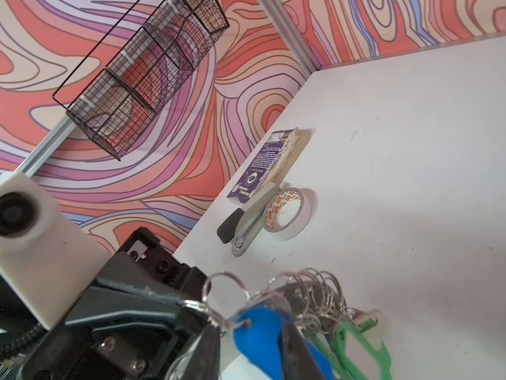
Input: Is the gripper going to be short of the tape roll even after moving 630 millimetres in the direction it points?
Output: No
Input: What's the horizontal offset of the tape roll from the tool tip in this view? A rough figure will do. Spell it out.
Output: Right: seventy-one millimetres
